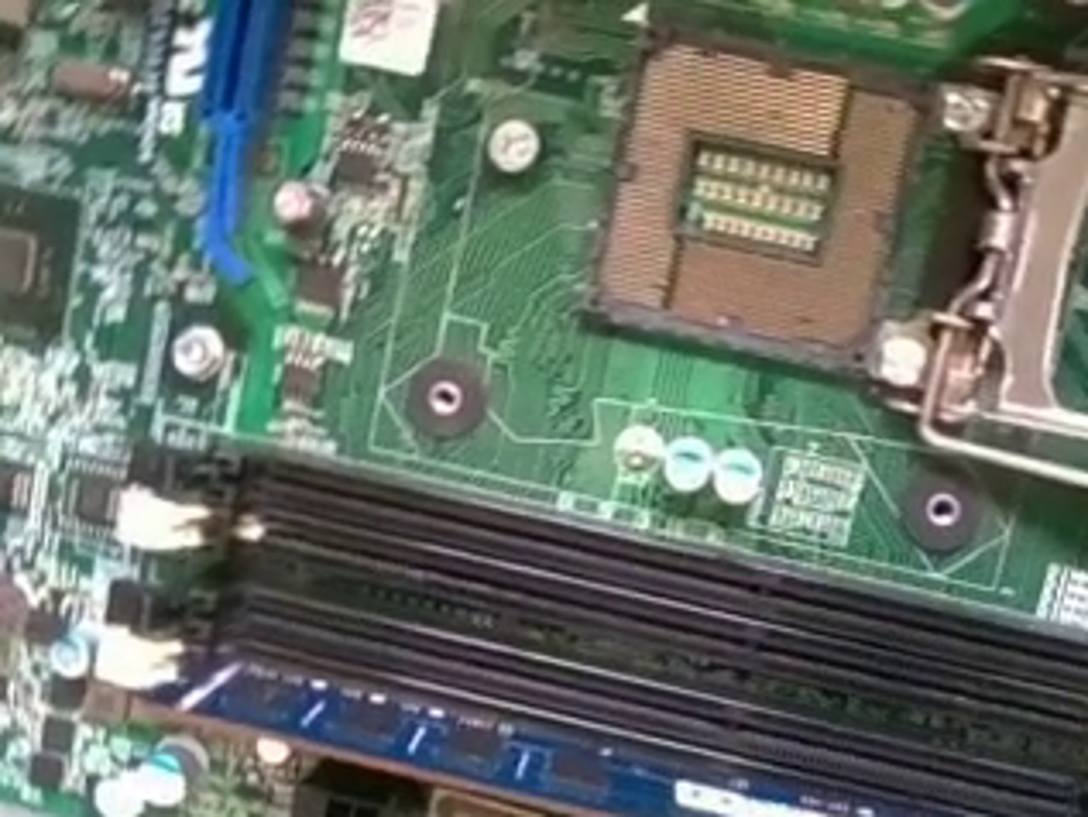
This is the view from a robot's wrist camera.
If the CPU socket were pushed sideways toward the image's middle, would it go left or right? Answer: left
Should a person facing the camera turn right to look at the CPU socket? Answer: no
